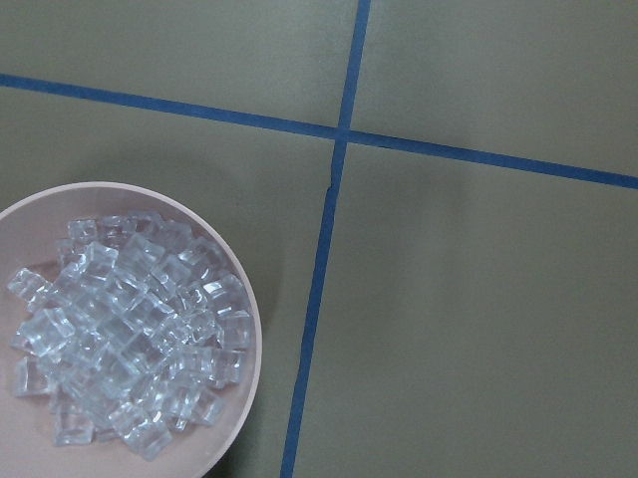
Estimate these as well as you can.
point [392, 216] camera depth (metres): 0.384
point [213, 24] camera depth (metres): 0.386
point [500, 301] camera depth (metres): 0.383
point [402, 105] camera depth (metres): 0.387
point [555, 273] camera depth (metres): 0.385
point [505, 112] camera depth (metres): 0.388
